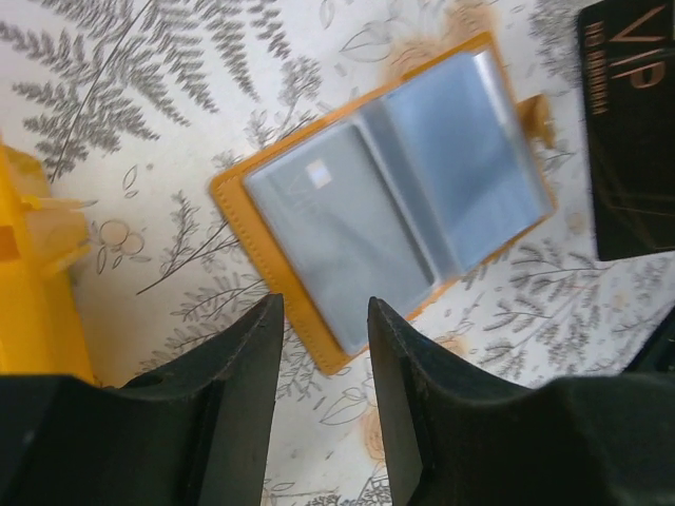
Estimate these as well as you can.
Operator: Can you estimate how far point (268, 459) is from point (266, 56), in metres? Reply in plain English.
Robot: The direct distance between point (266, 56) and point (268, 459) works out to 0.179 m.
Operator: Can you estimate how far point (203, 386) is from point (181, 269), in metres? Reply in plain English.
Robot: The direct distance between point (181, 269) and point (203, 386) works out to 0.108 m.
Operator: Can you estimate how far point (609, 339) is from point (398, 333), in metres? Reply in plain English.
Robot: The direct distance between point (398, 333) and point (609, 339) works out to 0.240 m.
